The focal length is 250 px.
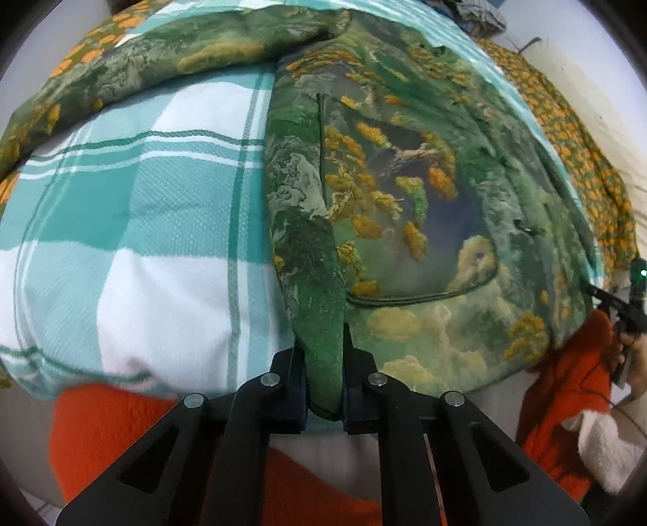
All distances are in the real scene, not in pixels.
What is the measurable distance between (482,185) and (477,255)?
0.082m

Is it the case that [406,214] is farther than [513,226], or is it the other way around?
[513,226]

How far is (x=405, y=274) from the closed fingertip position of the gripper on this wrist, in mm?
57

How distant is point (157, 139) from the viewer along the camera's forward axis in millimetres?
150

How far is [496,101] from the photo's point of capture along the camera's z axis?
345mm

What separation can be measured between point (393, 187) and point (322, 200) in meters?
0.055

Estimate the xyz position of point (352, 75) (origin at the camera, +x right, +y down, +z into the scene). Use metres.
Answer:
(0.027, -0.164, 0.162)

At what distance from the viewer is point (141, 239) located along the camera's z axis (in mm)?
121

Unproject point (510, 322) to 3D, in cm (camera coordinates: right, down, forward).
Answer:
(14.7, 4.0, 14.9)

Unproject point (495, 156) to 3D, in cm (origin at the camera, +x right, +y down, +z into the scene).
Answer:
(21.4, -13.9, 22.6)

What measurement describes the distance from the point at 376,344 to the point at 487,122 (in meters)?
0.380

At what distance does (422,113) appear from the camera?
0.194m

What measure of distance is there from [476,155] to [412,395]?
25.1 centimetres

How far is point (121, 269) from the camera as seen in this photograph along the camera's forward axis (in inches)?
4.22

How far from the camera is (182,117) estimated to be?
0.160 meters

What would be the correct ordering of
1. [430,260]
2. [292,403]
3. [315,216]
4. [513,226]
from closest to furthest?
[292,403], [315,216], [430,260], [513,226]

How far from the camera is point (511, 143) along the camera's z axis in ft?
0.918

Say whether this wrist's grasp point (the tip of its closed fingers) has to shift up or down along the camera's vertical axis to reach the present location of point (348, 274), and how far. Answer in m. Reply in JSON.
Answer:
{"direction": "up", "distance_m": 0.033}

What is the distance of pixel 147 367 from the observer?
0.339 feet

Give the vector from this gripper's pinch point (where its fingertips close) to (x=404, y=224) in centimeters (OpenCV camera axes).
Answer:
(4.9, -6.1, 0.8)

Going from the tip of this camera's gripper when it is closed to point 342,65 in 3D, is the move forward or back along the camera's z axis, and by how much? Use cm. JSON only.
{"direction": "forward", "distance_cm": 2.7}

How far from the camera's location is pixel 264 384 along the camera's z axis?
0.071m

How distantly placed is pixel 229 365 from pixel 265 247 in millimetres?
66

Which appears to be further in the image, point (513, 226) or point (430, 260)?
point (513, 226)

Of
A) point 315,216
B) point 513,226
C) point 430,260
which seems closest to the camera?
point 315,216

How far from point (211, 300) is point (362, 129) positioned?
138 millimetres

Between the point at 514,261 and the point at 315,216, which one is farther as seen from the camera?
the point at 514,261
